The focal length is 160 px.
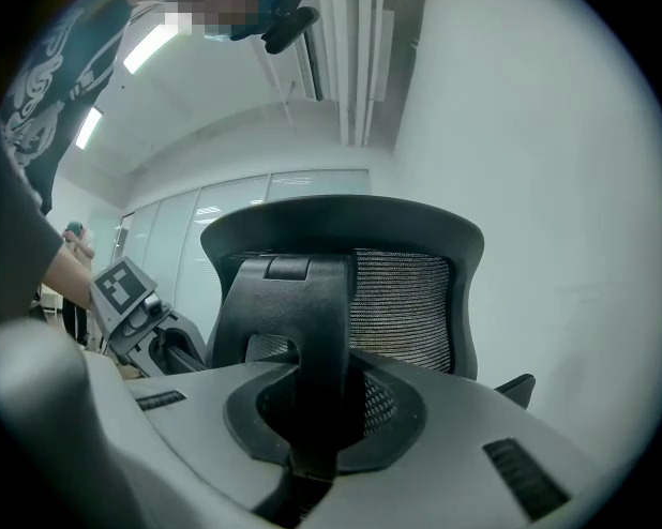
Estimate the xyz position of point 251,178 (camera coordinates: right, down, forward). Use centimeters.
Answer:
(-92.7, -100.1, 163.9)

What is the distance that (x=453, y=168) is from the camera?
60.7 cm

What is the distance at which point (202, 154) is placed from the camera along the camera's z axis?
182.4cm

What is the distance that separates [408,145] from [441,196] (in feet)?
2.421

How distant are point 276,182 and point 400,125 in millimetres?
1392

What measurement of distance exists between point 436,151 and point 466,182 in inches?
14.11

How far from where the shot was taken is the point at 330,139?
5.382 feet

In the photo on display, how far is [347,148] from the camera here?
160.1 cm

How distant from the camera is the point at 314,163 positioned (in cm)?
159.7

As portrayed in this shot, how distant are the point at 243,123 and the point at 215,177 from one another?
3.495 ft

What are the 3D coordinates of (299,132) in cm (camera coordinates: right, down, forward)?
(-40.3, -167.8, 169.6)

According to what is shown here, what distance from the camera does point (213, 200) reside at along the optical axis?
5.371 feet

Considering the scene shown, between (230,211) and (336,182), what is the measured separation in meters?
1.193

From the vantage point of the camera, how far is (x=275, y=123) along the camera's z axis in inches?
69.55

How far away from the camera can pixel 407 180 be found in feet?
4.032

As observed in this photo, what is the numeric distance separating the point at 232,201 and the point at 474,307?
7.193 feet

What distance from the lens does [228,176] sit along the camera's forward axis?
167.4 cm

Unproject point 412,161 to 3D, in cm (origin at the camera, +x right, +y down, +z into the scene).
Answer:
(65.0, -82.2, 107.5)
